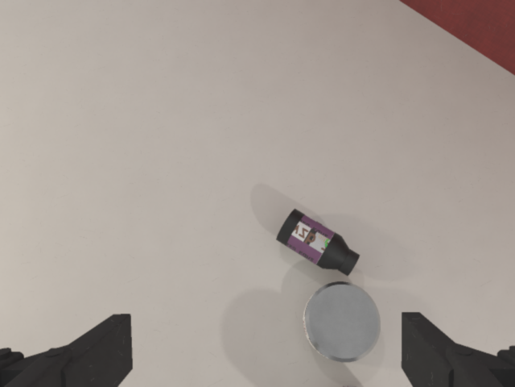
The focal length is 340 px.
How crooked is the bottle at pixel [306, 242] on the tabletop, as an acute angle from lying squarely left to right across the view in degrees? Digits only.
34

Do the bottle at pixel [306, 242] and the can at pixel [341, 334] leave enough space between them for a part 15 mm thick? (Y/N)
N

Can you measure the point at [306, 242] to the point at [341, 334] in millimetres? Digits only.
107

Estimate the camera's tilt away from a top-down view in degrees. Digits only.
23

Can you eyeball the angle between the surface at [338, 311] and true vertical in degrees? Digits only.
90

